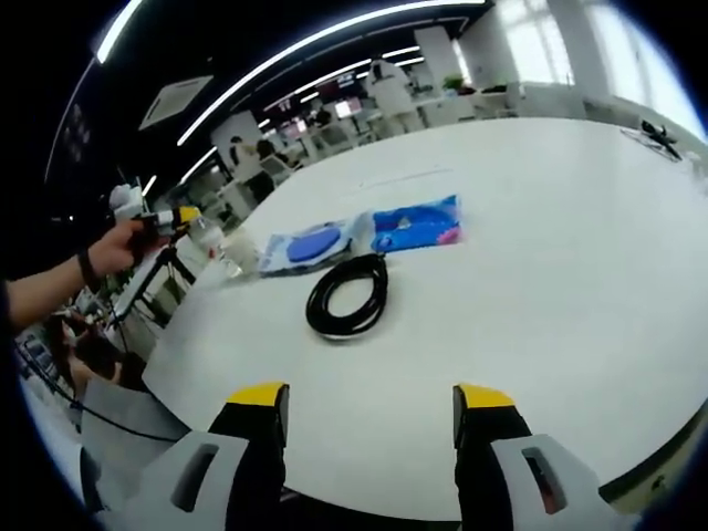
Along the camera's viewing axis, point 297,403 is 8 inches out.
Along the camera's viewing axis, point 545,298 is 7 inches out.
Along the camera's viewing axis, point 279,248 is 17 inches out.
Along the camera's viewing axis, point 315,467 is 6 inches out.
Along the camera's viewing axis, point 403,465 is 5 inches out.
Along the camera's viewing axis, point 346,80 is 95 inches out.
